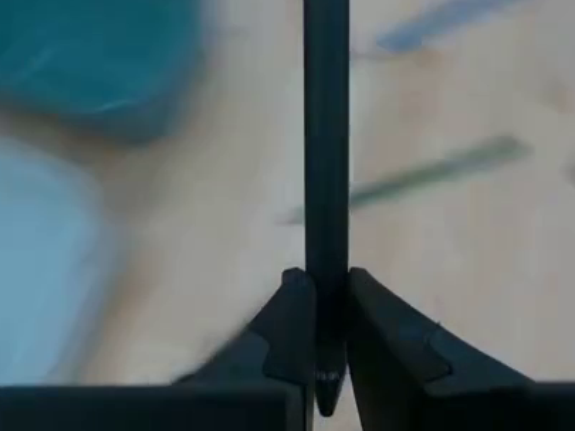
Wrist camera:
Q: For this image, determine the depth of the dark pen at pixel (x=325, y=111). Use millimetres. Answer in a sentence.
A: The dark pen at pixel (x=325, y=111) lies at roughly 90mm from the camera.
Q: For this image, determine the depth of the spot at pixel (x=358, y=274). Use millimetres. Answer in a sentence.
A: The spot at pixel (x=358, y=274) lies at roughly 103mm from the camera.
Q: For this image, determine the depth of the spot at pixel (x=229, y=116). Use millimetres. Answer in a sentence.
A: The spot at pixel (x=229, y=116) lies at roughly 309mm from the camera.
Q: For this image, determine the depth of the spot at pixel (x=341, y=200). Use millimetres. Answer in a sentence.
A: The spot at pixel (x=341, y=200) lies at roughly 94mm from the camera.
